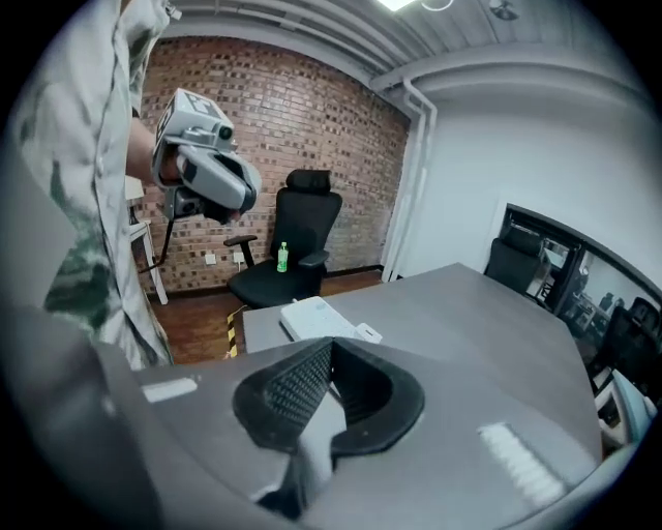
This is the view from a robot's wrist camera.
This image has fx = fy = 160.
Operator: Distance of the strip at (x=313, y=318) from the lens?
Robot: Roughly 24.0 centimeters.
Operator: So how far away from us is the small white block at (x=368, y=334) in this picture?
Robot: Roughly 22.4 centimeters.
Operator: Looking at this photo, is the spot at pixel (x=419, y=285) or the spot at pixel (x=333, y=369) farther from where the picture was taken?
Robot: The spot at pixel (x=419, y=285).
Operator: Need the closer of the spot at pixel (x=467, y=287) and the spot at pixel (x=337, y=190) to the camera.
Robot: The spot at pixel (x=467, y=287).
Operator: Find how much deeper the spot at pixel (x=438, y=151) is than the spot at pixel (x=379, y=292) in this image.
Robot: Roughly 85.6 centimeters.
